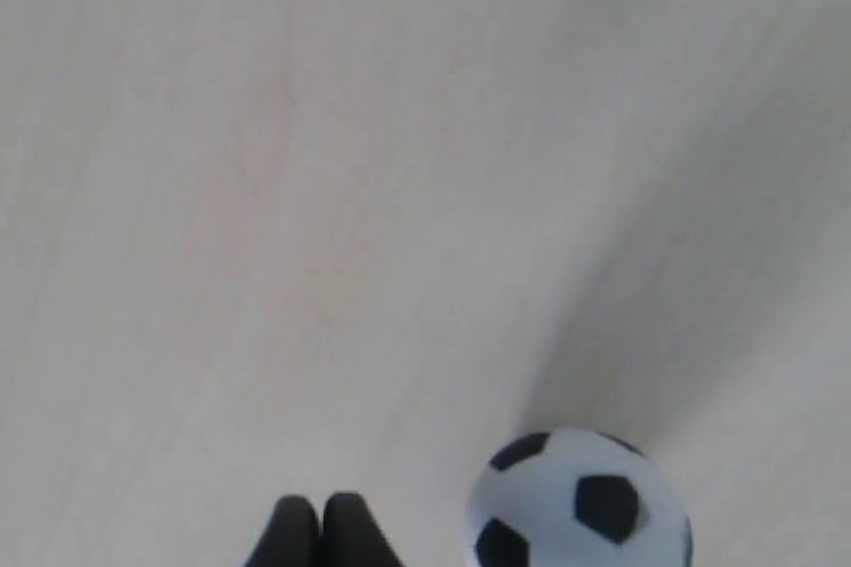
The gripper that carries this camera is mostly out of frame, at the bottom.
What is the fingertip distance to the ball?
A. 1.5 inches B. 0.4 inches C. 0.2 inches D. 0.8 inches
A

